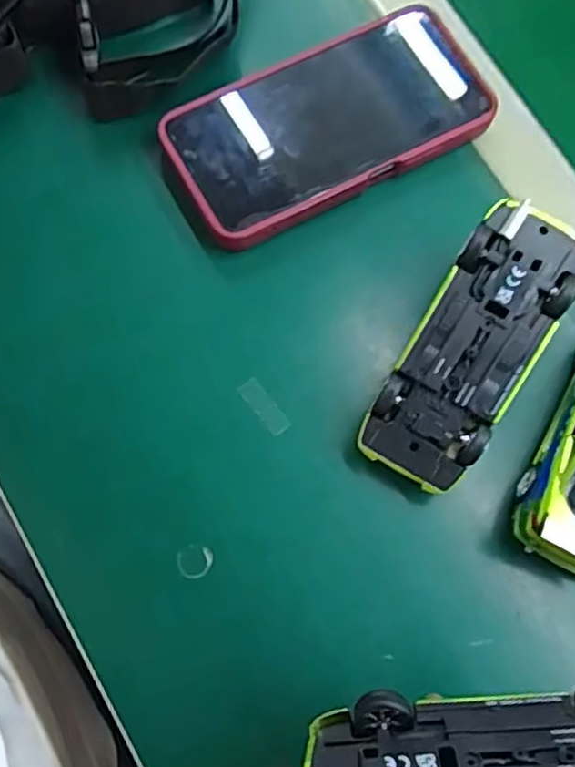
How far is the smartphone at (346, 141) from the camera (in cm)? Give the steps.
Opposite edges: (175, 197), (469, 58)
True span across the view ≈ 17.0 cm
Span in the image = √((469 − 175)² + (197 − 58)²) = 325 px
Focal length ≈ 670 px
Depth = focal length × true span / span in the image = 670 × 17.0 / 325 = 35.0 cm
